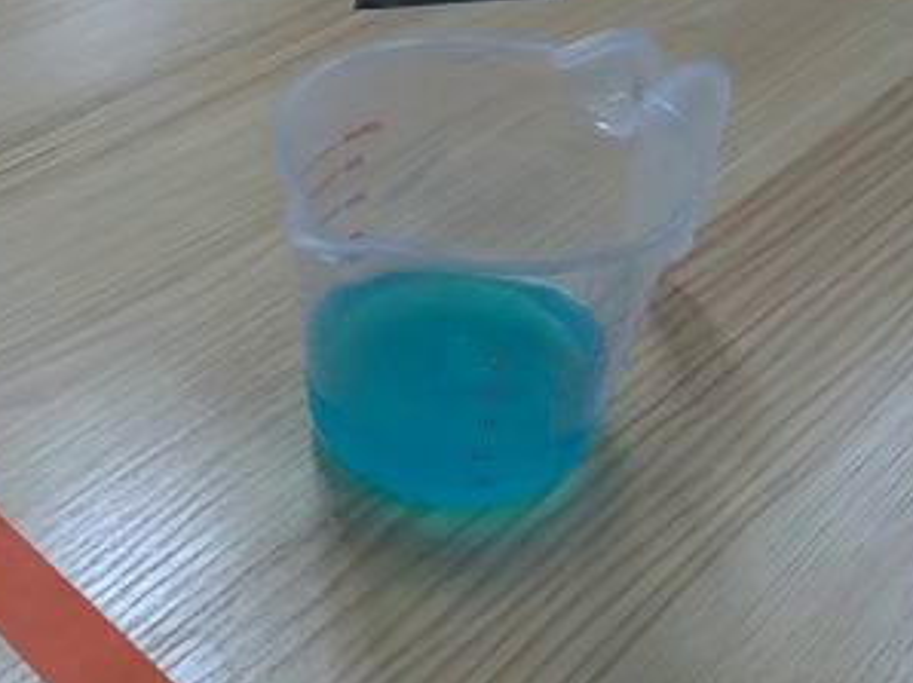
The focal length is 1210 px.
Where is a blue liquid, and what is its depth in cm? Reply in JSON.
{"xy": [454, 387], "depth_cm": 27.1}
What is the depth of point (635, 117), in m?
0.283
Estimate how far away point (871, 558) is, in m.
0.294
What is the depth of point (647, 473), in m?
0.311
